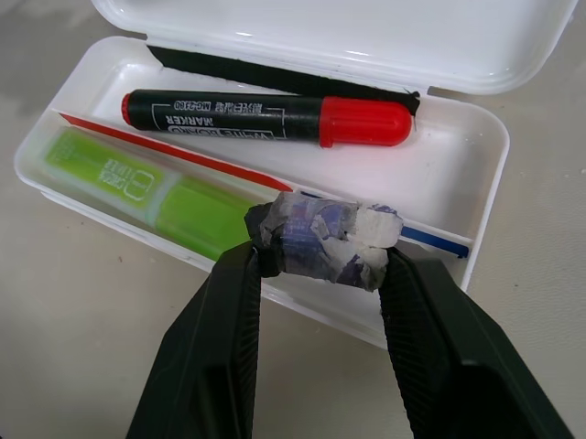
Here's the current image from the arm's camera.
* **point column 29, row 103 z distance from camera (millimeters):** 212
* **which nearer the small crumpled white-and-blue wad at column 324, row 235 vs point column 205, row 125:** small crumpled white-and-blue wad at column 324, row 235
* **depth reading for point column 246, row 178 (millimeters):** 145
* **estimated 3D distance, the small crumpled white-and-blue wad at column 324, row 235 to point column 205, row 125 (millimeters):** 89
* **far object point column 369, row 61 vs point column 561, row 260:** point column 369, row 61
